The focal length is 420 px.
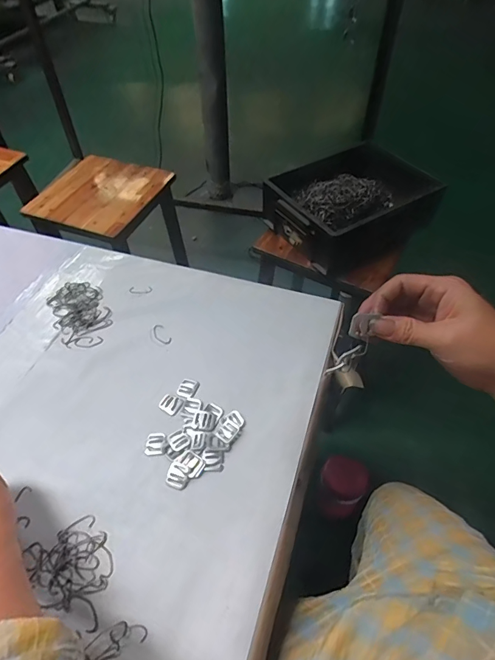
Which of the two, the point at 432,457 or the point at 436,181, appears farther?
the point at 432,457

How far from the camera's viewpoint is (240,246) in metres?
1.814

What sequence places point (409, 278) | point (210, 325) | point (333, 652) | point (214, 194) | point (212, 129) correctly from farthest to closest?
point (214, 194) > point (212, 129) > point (210, 325) > point (333, 652) > point (409, 278)

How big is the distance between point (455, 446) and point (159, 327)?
1020 mm

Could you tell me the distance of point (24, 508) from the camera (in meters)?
0.442

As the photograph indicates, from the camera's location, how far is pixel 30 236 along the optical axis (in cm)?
72.7

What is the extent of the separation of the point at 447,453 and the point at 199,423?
3.313 feet

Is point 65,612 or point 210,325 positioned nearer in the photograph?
point 65,612

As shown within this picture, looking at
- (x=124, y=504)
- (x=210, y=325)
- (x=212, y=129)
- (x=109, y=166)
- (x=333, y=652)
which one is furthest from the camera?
(x=212, y=129)

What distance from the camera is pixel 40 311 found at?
616 mm

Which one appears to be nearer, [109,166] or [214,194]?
[109,166]

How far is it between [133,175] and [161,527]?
0.928 m

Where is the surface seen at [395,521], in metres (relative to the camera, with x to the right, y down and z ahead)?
(0.209, 0.271, 0.589)

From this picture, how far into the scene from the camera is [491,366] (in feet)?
0.975

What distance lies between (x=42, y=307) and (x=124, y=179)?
0.591m

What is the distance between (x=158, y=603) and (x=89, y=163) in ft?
3.703

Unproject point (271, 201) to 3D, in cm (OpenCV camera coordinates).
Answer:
(5.2, -27.9, 90.3)

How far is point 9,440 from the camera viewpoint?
49.1cm

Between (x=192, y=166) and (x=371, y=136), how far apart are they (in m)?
1.044

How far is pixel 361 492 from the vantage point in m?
0.976

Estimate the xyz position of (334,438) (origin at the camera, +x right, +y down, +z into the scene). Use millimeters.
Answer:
(274, 341, 1310)

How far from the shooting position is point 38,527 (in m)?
0.431

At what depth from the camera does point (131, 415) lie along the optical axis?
0.510m
